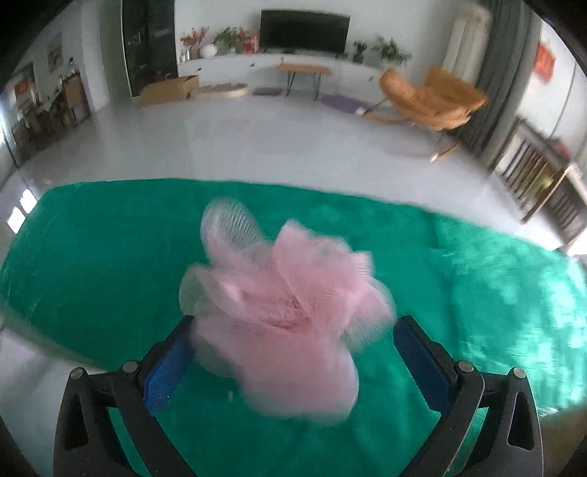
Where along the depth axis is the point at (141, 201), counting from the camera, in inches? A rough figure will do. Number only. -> 8
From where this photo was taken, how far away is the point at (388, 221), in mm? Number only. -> 202
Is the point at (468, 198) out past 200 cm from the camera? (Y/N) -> N
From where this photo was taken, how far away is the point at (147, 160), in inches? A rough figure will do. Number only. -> 43
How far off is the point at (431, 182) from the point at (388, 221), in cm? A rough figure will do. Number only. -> 127
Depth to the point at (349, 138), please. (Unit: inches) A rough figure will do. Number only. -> 52
